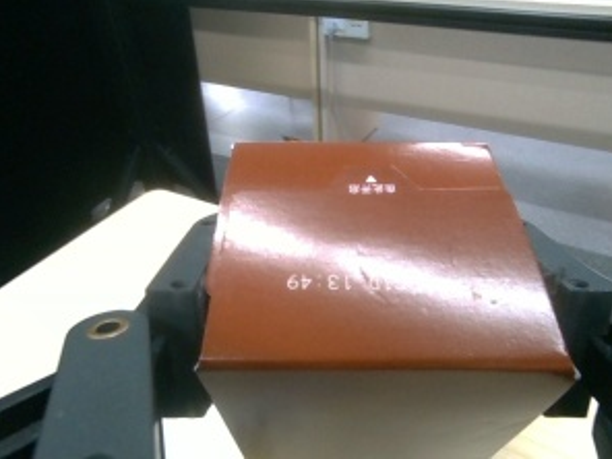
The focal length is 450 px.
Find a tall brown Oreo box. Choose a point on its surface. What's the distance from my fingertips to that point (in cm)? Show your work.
Where the fingertips would meet: at (353, 238), depth ≈ 11.2 cm
Tall brown Oreo box: at (383, 350), depth ≈ 6.5 cm
Forward = object depth − fingertip depth = 6.5 − 11.2 = -4.7 cm
Right of the fingertips ≈ 0.1 cm
Down from the fingertips ≈ 1.4 cm
Total distance = √(forward² + right² + down²) = √((-4.7)² + 0.1² + 1.4²) = 4.9 cm
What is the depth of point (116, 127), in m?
1.453
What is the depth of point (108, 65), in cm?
135.5
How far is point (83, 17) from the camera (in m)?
1.255
